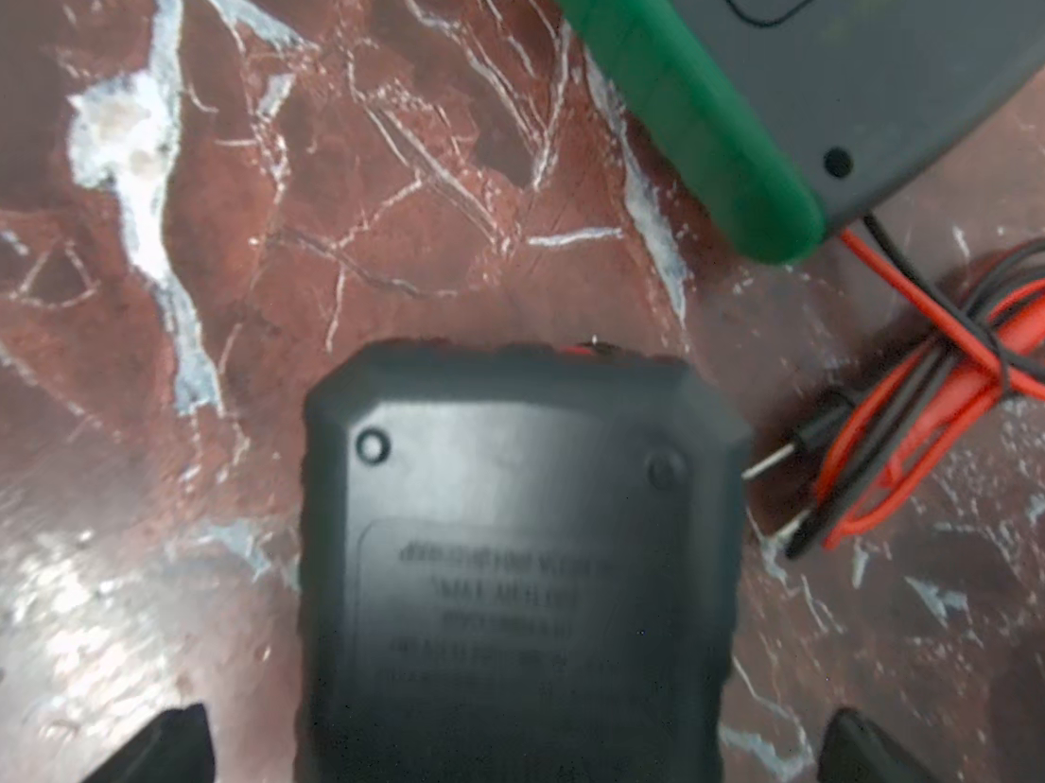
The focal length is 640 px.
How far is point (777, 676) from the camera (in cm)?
14.4
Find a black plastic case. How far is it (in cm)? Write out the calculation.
Location: (525, 482)
Opposite edges: (305, 646), (728, 661)
Span in the image = sqrt((728 - 305)^2 + (661 - 646)^2) = 423 px
True span: about 5.8 cm
Distance = focal length * true span / span in the image = 640 * 5.8 / 423 = 8.8 cm
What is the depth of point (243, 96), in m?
0.134
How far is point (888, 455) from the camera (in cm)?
12.9
